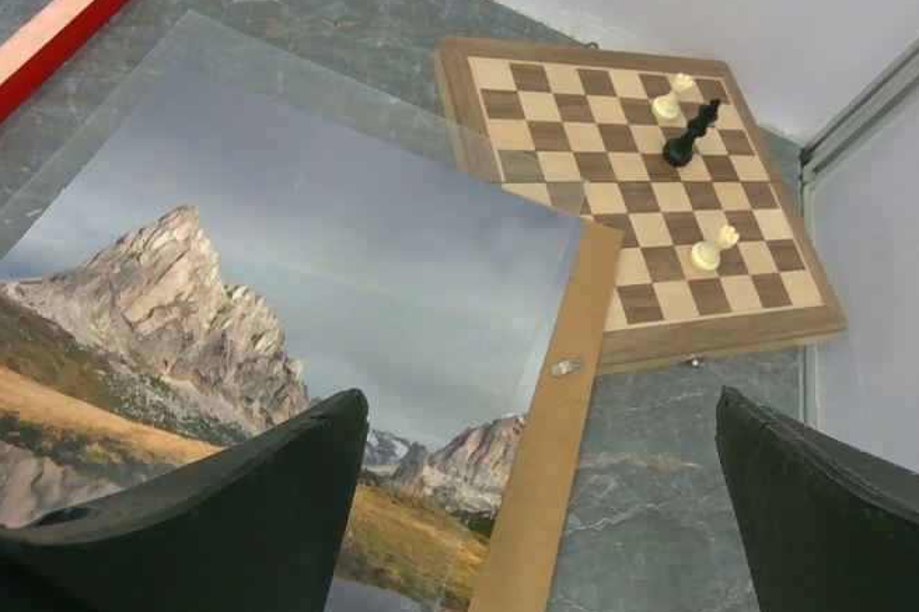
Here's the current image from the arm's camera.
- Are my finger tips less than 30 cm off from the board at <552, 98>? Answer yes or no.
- no
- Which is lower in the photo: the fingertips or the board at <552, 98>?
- the fingertips
